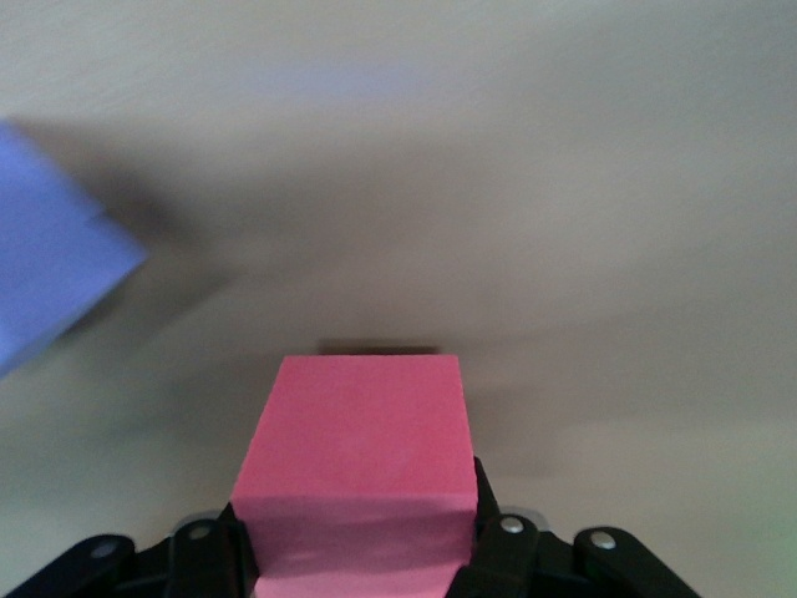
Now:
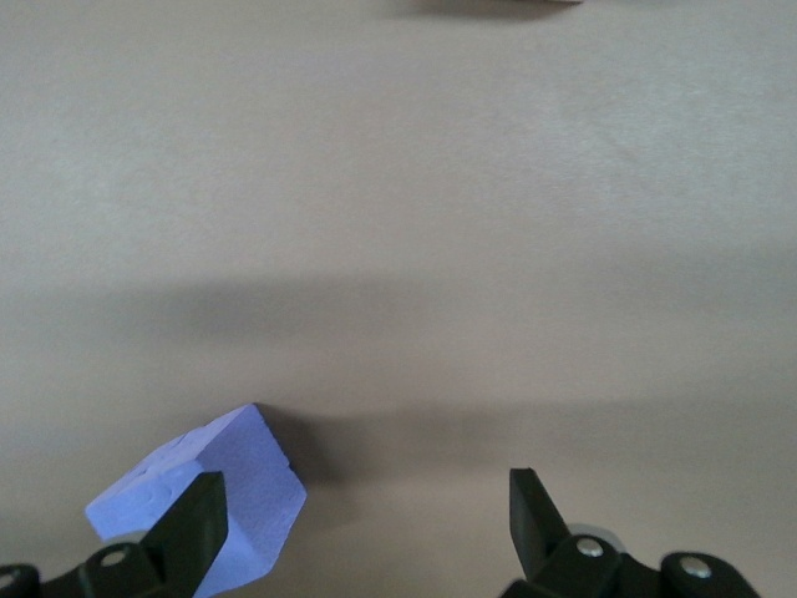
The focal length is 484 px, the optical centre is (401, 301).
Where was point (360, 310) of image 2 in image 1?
out of view
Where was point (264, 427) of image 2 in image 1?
[23, 160]
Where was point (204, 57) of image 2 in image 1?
out of view
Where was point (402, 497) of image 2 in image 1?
[276, 234]
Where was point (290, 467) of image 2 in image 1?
[96, 222]
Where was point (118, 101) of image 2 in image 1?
out of view
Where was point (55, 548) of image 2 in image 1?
out of view
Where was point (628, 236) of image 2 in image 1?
out of view
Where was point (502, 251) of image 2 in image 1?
out of view
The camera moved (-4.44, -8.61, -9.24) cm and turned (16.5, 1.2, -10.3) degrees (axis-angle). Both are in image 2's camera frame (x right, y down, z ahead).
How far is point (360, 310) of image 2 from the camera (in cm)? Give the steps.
Match in image 1: out of view, so can't triangulate
Depth by eye: about 23.5 cm
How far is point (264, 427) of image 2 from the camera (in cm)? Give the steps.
Match in image 1: (23, 160)
Lens distortion: small
With the camera's turn undone = (23, 160) rotated by (-16.5, -1.2, 10.3) degrees = (47, 239)
Parallax in x = 47 - 264 = -217 px
Pixels from centre = 47 - 401 = -354 px
Depth = (focal length * move right - pixels from centre * move ahead) / parallax = (484 * (-4.44) - (-354) * (-9.24)) / (-217) = (-2148.96 - 3270.96) / (-217) = -5419.92 / (-217) = 25.0 cm
